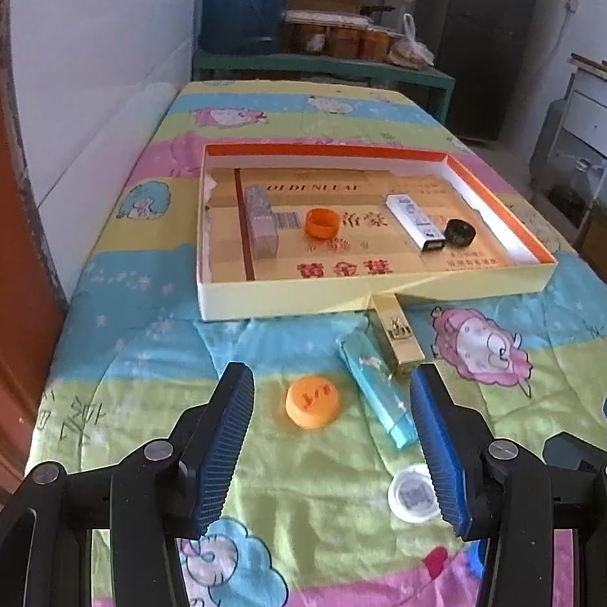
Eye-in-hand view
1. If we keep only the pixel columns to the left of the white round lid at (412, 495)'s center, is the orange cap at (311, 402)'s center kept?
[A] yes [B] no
[A] yes
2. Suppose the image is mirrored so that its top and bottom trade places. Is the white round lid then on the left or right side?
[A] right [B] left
[A] right
